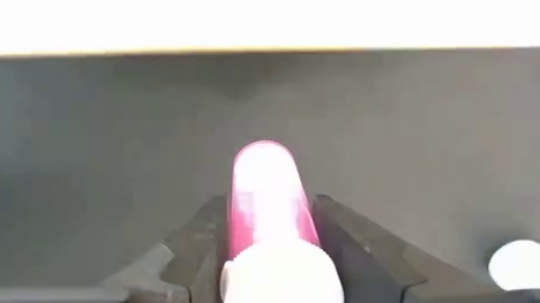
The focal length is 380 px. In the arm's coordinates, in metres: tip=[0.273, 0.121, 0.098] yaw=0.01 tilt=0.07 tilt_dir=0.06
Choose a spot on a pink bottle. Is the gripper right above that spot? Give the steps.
Pink bottle: at (267, 205)
Spot straight below the gripper: (272, 209)
Offset right in the picture ≈ -0.003 m
Offset up in the picture ≈ 0.007 m
Picture right, in the arm's axes = (cos(yaw), sin(yaw)) = (cos(0.01), sin(0.01)) = (1.000, 0.010)
Picture up, in the arm's axes = (-sin(yaw), cos(yaw)) = (-0.010, 1.000)
Move = offset right × picture right + offset up × picture up = -0.003 × (1.000, 0.010) + 0.007 × (-0.010, 1.000) = (-0.003, 0.007) m
New position = tip + move = (0.273, 0.121) + (-0.003, 0.007) = (0.270, 0.128) m
Distance to move = √((-0.003)² + 0.007²) = 0.008 m
Lined up (within 0.02 m)? 0.008 < 0.02, so yes
